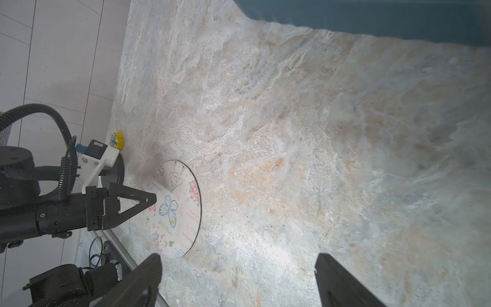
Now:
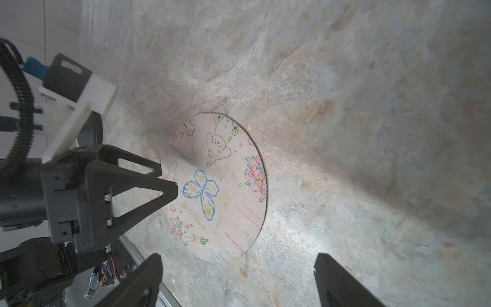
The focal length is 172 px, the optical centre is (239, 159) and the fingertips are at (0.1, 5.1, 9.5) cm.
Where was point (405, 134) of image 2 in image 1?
[322, 178]
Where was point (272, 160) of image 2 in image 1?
[250, 195]
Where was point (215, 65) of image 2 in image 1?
[213, 132]
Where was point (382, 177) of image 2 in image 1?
[314, 204]
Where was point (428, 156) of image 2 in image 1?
[334, 191]
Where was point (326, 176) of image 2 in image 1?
[283, 205]
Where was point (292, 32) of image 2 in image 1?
[258, 117]
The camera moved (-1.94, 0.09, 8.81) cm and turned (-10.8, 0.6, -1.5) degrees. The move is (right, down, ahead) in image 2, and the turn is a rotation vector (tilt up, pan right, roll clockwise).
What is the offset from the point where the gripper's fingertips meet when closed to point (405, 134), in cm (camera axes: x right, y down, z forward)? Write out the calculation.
Same point in image 1: (322, 178)
Lens distortion: small
Without the rotation = (322, 178) rotated by (10.8, -0.6, 1.5) degrees = (319, 148)
Parallax in x = 319 − 405 = -86 px
Pixels from centre = 319 − 239 = 80 px
Depth = (focal length × move right − pixels from centre × move ahead) ÷ parallax = (172 × (-1.94) − 80 × 8.81) ÷ (-86) = (-333.68 − 704.8) ÷ (-86) = -1038.48 ÷ (-86) = 12.1 cm
Right of the camera = (x − centre x) × depth ÷ focal length = (405 − 239) × 12.1 ÷ 172 = 11.7 cm
Down from the camera = (y − centre y) × depth ÷ focal length = (134 − 159) × 12.1 ÷ 172 = -1.8 cm
Offset = (right, down, depth) − fingertips = (11.7, -1.8, 12.1) − (0.1, 5.1, 9.5) = (11.6, -6.9, 2.6) cm
Between the fingers? no
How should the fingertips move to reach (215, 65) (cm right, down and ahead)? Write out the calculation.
Same point in image 1: (213, 132)
Lens distortion: small, but non-square pixels can throw off triangulation
Estimated depth ≈ 20.3 cm
Right of the camera ≈ -2.8 cm
Down from the camera ≈ -10.4 cm
Offset = (right, down, depth) − fingertips = (-2.8, -10.4, 20.3) − (0.1, 5.1, 9.5) = (-2.9, -15.5, 10.8) cm
Between the fingers? no
